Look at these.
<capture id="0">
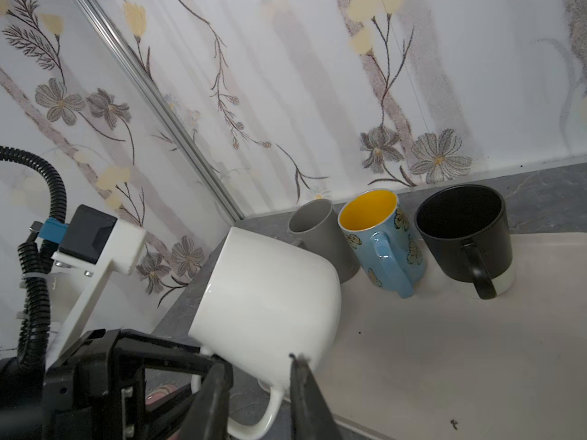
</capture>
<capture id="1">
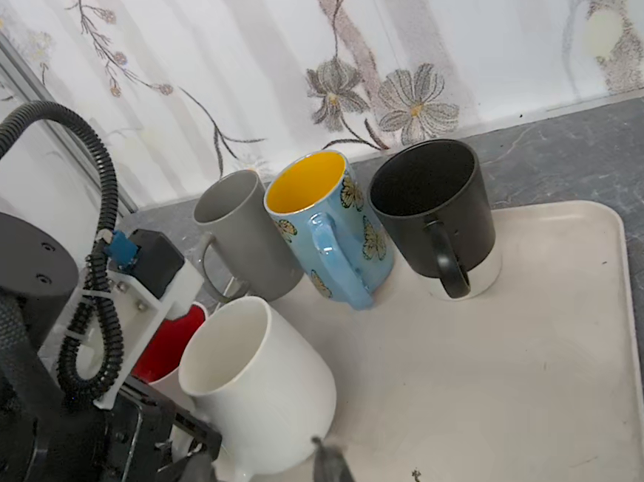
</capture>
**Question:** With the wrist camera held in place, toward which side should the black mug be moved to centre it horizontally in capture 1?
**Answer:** left

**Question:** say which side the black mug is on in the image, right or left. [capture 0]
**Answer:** right

